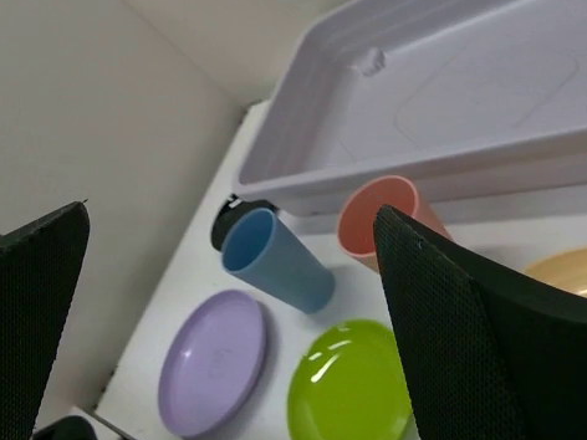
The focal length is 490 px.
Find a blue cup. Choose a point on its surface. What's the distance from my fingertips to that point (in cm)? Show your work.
Where the fingertips would meet: at (229, 214), depth ≈ 14.9 cm
Blue cup: at (264, 254), depth ≈ 53.0 cm
Forward = object depth − fingertip depth = 53.0 − 14.9 = 38.1 cm
Right of the fingertips ≈ 2.3 cm
Down from the fingertips ≈ 9.2 cm
Distance = √(forward² + right² + down²) = √(38.1² + 2.3² + 9.2²) = 39.3 cm
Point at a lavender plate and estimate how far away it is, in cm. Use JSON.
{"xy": [217, 353], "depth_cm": 67.5}
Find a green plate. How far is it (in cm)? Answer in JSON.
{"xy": [350, 404], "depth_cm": 48.2}
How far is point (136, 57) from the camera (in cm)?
106.2
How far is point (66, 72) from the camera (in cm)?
96.2
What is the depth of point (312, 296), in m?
0.581
